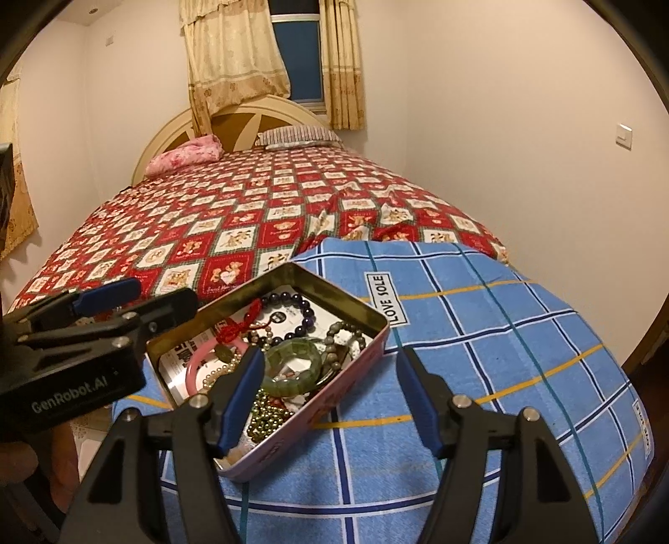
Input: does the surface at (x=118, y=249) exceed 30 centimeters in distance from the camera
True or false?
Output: True.
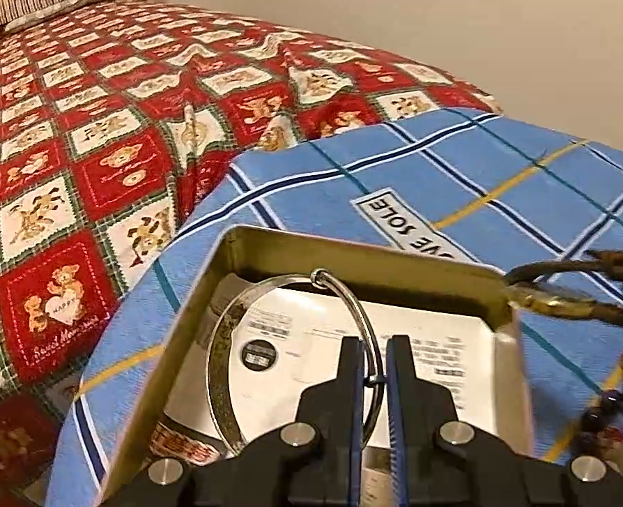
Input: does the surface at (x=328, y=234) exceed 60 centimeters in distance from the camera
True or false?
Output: False.
